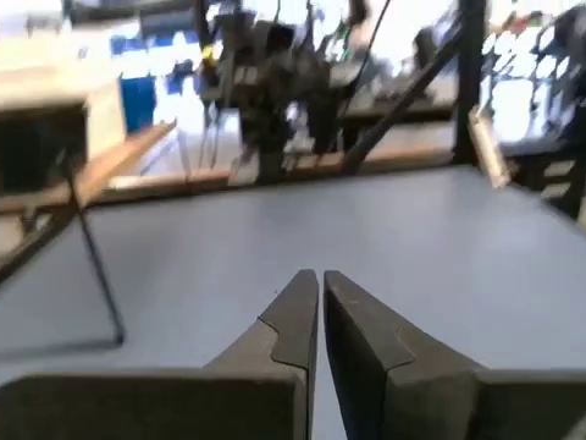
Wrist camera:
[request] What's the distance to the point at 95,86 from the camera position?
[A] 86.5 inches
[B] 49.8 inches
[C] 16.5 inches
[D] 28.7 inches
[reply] [C] 16.5 inches
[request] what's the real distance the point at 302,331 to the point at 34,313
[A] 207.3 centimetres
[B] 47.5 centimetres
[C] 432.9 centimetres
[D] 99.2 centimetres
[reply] [B] 47.5 centimetres
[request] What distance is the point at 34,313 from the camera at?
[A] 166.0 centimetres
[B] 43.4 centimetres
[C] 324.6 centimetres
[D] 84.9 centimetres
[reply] [B] 43.4 centimetres
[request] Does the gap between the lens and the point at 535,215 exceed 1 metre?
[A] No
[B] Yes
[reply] [A] No
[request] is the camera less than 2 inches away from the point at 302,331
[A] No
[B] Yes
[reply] [A] No
